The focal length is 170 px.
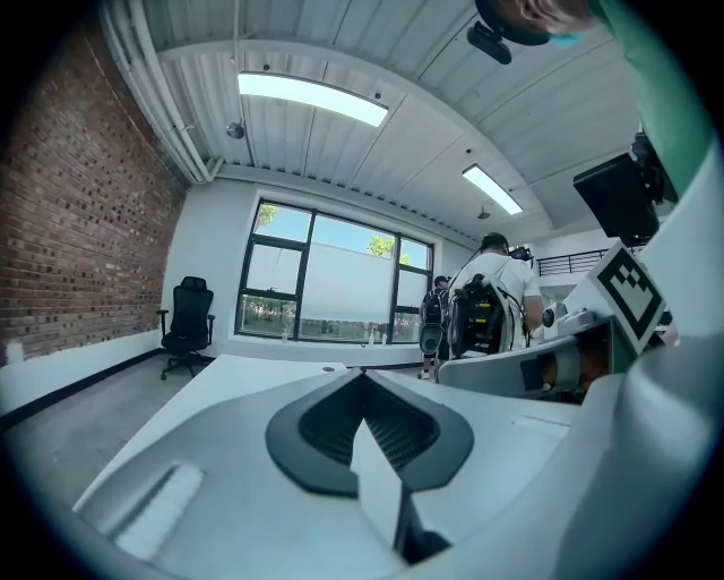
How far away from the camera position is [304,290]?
2.59m

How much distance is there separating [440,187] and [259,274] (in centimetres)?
297.7

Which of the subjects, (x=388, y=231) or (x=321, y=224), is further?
(x=388, y=231)

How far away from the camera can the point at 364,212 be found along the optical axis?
270.8 centimetres

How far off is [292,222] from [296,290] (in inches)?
43.83

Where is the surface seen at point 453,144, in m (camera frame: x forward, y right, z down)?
(1.382, 1.014, -1.568)

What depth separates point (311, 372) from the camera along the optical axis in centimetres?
67.5

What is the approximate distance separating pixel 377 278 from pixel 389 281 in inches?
10.72

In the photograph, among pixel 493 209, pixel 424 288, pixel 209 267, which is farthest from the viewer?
pixel 424 288

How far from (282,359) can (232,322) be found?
0.87 metres

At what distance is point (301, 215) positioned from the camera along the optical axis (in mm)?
2635

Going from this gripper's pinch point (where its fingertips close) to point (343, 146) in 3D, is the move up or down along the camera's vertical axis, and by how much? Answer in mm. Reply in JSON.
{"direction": "up", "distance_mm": 1739}

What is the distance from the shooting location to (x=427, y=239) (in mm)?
3374

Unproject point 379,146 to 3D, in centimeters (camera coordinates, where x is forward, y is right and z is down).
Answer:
(162.7, 23.3, -164.0)

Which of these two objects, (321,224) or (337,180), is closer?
(337,180)

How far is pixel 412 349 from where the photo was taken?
9.931 feet

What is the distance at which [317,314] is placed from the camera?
8.671ft

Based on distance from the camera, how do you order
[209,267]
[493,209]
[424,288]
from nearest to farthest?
[209,267]
[493,209]
[424,288]

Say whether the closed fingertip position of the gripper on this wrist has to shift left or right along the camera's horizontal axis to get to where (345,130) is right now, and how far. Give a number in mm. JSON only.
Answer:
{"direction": "left", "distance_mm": 155}

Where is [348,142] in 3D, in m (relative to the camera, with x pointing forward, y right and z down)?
(1.597, -0.118, -1.679)

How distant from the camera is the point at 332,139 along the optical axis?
1.58 meters

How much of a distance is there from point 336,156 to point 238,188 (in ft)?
5.02

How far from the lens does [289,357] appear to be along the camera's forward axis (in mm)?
2218

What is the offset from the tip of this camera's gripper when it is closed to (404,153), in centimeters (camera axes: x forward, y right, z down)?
(156.3, 52.4, -165.5)

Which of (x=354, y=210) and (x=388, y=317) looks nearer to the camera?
(x=354, y=210)

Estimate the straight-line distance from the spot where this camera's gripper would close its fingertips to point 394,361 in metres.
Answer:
3.05

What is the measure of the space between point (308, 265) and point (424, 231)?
229.6 centimetres
